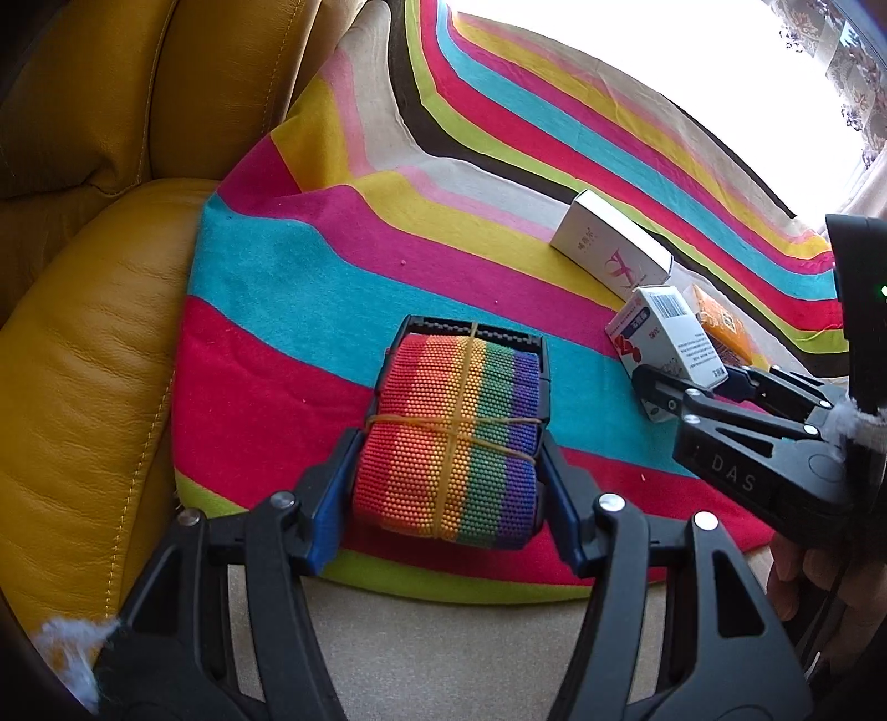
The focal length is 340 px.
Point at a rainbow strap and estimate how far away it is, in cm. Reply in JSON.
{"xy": [475, 497], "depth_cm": 8.6}
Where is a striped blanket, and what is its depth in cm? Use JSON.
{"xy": [417, 181], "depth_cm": 22.7}
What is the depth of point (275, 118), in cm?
18.0
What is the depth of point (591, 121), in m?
0.37
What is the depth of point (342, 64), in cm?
14.4
